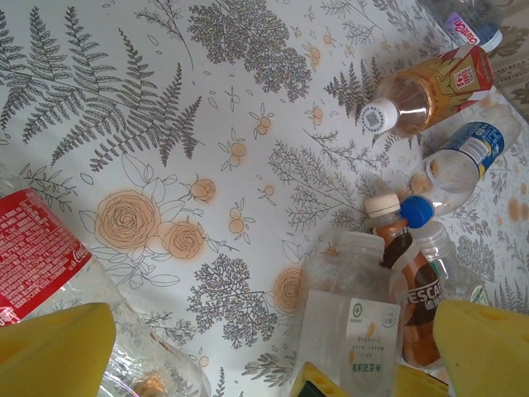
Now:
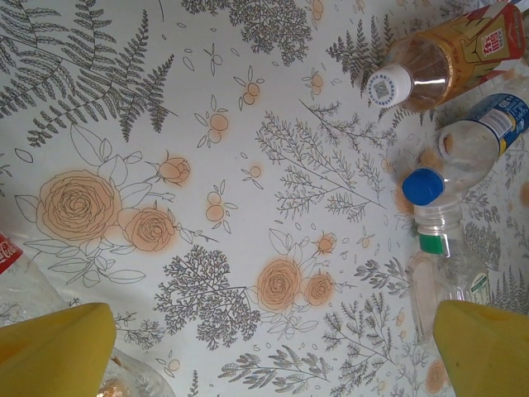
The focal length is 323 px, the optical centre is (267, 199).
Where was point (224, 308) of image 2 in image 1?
[246, 311]
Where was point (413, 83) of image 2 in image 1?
[399, 113]
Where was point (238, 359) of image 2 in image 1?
[259, 358]
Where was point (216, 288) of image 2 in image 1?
[238, 292]
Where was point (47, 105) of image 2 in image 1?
[105, 138]
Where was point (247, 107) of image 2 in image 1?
[261, 136]
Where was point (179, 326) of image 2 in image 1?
[208, 325]
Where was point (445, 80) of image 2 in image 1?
[426, 109]
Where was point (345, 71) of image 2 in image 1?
[340, 105]
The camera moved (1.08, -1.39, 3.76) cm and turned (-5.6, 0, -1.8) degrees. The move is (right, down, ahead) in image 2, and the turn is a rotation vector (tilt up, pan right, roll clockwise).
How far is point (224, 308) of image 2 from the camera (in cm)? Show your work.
Same point in image 1: (246, 311)
Lens distortion: small
Corrected for the turn = (246, 311) rotated by (5.6, 0, 1.8) degrees = (244, 276)
Shift in y = 276 − 308 = -32 px
Pixels from centre = 276 − 199 = 77 px
Depth = (focal length × move down − pixels from centre × move ahead) ÷ shift = (323 × (-1.39) − 77 × 3.76) ÷ (-32) = (-448.97 − 289.52) ÷ (-32) = -738.49 ÷ (-32) = 23.1 cm
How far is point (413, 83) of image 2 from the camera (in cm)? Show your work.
Same point in image 1: (399, 113)
Lens distortion: small
Corrected for the turn = (399, 113) rotated by (5.6, 0, 1.8) degrees = (406, 83)
Shift in x = 406 − 413 = -7 px, too small to triangulate
Depth by eye ≈ 25.3 cm
